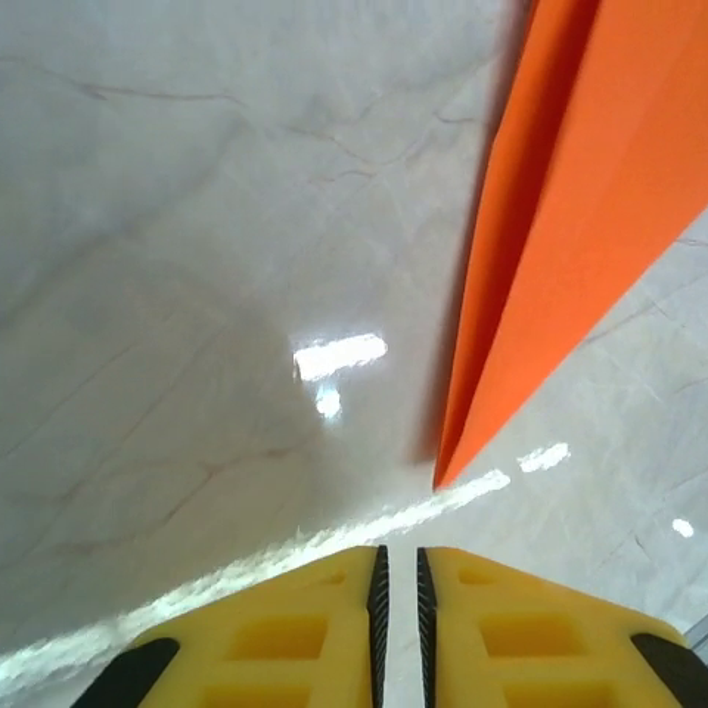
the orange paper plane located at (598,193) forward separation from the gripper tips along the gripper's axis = 4.2 cm.
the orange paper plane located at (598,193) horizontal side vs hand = Right.
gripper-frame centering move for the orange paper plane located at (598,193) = 3.7 cm to the right and 5.2 cm up.
